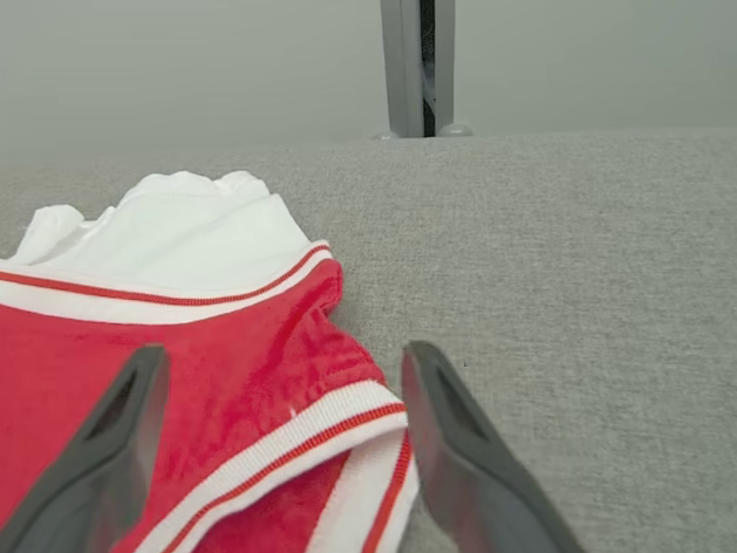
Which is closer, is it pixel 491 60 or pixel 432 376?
pixel 432 376

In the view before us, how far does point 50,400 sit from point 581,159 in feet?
0.831

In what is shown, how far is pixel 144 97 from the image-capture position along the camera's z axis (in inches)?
24.54

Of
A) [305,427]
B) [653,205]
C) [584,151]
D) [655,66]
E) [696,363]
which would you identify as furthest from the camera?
[655,66]

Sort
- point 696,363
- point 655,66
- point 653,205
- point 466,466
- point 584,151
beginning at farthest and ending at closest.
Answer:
1. point 655,66
2. point 584,151
3. point 653,205
4. point 696,363
5. point 466,466

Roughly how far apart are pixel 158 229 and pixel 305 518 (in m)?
0.151

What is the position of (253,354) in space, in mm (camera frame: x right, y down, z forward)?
(-35, 24, 171)

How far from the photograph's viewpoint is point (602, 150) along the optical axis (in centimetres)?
30.1

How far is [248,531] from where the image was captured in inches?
5.36

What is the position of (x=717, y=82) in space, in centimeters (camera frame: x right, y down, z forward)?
(30.1, -16.8, 55.8)

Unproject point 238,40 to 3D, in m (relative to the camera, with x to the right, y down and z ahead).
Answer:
(-0.131, -0.237, 0.579)

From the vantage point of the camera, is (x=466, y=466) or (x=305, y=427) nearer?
(x=466, y=466)

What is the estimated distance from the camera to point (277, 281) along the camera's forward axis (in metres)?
0.201

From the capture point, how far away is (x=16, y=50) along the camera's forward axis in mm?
603

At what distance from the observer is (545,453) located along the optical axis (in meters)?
0.156

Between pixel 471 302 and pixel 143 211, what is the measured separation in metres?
0.149

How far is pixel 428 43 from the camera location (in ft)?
1.902

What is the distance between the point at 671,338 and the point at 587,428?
0.153 ft

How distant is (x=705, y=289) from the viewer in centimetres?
20.5

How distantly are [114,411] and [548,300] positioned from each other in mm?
156

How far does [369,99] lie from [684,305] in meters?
0.460

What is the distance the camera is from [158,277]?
0.697ft

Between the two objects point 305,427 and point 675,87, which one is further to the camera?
point 675,87
